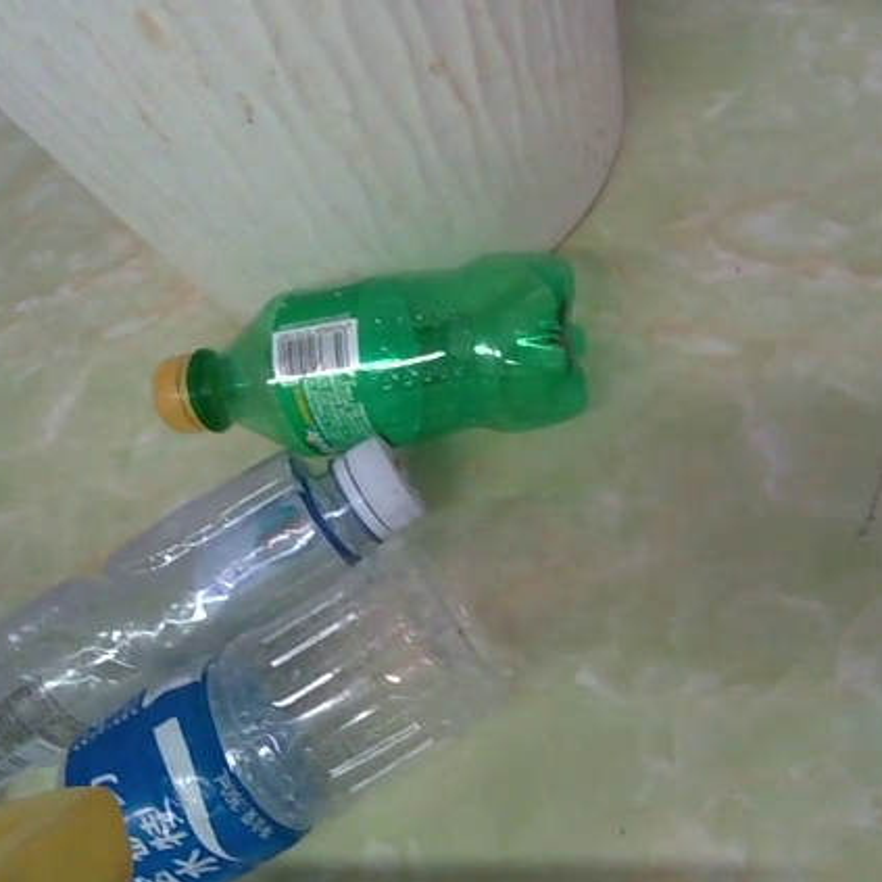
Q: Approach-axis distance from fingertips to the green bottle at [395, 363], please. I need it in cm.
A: 19.1
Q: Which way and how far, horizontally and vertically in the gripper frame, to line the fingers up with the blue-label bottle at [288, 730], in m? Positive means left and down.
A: [0.062, 0.074]
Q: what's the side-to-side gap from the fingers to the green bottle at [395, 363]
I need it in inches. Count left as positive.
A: 1.6
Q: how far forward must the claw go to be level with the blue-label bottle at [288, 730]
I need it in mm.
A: 102
